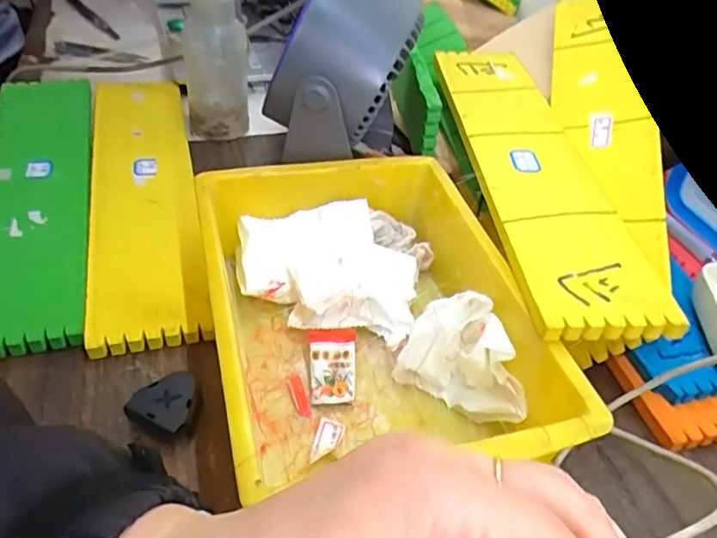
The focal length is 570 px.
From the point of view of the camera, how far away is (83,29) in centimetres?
70.8

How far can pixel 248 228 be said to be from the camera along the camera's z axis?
410 millimetres

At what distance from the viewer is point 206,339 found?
37.8 centimetres

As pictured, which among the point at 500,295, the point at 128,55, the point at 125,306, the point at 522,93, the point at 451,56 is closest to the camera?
the point at 500,295

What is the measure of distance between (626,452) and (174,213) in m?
0.369

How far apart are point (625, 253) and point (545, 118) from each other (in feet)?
0.575

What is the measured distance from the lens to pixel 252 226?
413 mm

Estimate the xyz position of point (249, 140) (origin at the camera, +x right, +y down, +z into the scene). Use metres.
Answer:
(-0.112, -0.132, 0.584)

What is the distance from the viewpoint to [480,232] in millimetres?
377

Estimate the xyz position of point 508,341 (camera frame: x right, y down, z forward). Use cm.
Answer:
(8.7, 4.2, 33.0)

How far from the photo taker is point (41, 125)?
57.2 cm

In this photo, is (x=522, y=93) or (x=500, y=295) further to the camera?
(x=522, y=93)

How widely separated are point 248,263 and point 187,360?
0.078m

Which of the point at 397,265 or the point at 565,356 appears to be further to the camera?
the point at 397,265

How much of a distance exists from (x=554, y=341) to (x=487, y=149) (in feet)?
0.600

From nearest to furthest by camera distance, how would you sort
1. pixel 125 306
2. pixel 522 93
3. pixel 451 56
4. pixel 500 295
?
1. pixel 500 295
2. pixel 125 306
3. pixel 522 93
4. pixel 451 56

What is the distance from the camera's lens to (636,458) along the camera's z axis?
0.344 metres

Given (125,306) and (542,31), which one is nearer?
(125,306)

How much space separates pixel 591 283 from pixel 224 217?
24.5cm

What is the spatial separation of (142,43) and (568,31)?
472 millimetres

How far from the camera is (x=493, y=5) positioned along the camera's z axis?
74.7 centimetres

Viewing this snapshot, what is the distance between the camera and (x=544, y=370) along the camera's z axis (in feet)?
1.024

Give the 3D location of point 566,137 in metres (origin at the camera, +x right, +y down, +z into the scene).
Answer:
(0.166, -0.105, 0.455)
